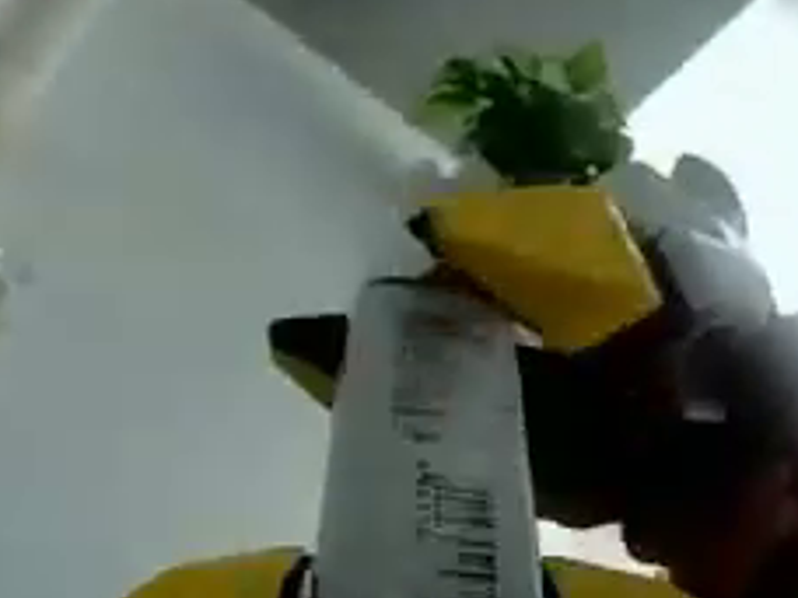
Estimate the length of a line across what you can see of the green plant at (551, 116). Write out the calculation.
Actual size ≈ 27.0 cm
Opposite edges: (458, 123), (622, 111)
Size in the image = √((622 − 458)² + (123 − 111)²) = 164 px
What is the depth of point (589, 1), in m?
2.735
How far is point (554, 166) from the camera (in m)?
1.096
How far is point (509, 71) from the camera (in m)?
1.137
